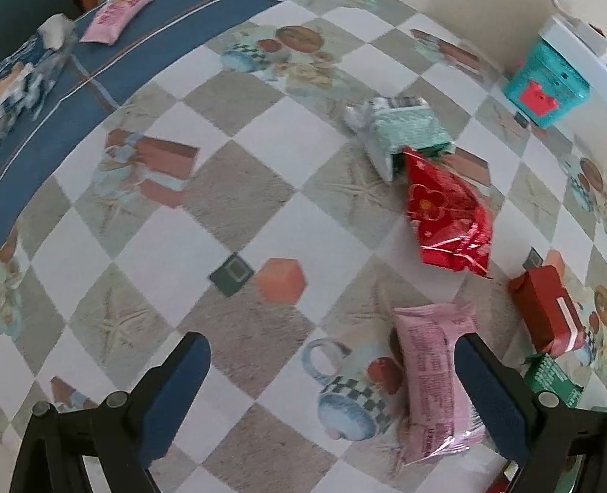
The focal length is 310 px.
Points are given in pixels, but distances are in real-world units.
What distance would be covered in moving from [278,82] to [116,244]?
7.14 inches

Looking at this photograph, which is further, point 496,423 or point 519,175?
point 519,175

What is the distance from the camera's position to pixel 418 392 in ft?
0.481

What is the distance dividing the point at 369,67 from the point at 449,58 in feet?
0.377

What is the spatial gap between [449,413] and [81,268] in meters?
0.257

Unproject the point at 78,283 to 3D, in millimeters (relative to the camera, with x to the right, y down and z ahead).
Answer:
(-162, 26, 174)

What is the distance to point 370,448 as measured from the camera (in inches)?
6.38

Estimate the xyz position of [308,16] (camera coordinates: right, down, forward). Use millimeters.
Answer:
(-1, -255, 268)

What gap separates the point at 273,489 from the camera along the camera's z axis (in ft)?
0.490

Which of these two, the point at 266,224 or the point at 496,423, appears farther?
the point at 266,224

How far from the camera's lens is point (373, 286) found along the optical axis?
0.632ft

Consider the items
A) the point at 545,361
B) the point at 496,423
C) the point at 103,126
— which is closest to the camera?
the point at 496,423

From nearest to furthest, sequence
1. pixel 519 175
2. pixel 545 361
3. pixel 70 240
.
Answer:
1. pixel 545 361
2. pixel 70 240
3. pixel 519 175

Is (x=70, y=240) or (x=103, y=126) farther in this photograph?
(x=103, y=126)

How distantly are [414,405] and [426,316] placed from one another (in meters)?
0.054

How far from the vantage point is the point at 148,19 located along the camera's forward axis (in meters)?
0.257

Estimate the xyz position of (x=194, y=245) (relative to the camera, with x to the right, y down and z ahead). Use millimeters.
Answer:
(-71, -1, 190)

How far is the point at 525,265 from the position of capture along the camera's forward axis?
8.13 inches

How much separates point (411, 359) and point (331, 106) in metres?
0.197

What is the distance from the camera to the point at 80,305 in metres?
0.170

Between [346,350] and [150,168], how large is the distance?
0.188 metres

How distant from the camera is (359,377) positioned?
175 mm

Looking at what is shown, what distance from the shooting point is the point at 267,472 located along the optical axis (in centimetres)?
15.3
